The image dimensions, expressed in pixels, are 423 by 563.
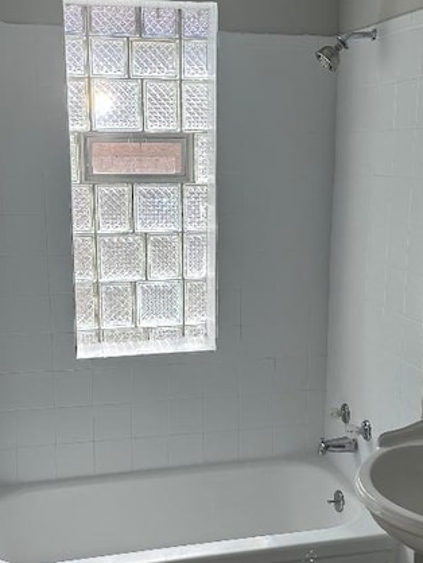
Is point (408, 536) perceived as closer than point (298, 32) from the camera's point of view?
Yes

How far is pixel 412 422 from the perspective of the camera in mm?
2837

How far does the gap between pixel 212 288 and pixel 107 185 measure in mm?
630

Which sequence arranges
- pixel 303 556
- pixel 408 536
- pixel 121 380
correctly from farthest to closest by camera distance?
pixel 121 380 → pixel 303 556 → pixel 408 536

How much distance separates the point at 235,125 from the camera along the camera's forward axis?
337 centimetres

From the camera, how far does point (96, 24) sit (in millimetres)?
3302

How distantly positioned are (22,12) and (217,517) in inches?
88.2

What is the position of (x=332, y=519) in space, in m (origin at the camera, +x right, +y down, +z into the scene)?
(0.52, 1.02, 3.40)

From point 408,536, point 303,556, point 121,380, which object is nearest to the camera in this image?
point 408,536

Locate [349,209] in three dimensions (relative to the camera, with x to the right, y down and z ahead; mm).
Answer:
(573, -296, 3357)

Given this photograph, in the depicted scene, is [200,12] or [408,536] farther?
[200,12]

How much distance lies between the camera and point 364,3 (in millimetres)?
3150

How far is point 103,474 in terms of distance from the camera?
11.4 feet

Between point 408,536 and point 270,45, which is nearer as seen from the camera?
point 408,536

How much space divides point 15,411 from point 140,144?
1.23 metres

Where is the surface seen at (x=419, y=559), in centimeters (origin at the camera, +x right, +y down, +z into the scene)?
(76, 101, 286)

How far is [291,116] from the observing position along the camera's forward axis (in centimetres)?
343

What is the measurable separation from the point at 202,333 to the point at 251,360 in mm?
248

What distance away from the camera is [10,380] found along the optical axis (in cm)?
331

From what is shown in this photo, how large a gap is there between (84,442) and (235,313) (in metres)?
0.86

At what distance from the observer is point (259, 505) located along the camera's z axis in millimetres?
3574

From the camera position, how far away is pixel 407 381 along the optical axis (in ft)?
9.49

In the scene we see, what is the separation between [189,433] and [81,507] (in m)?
0.57
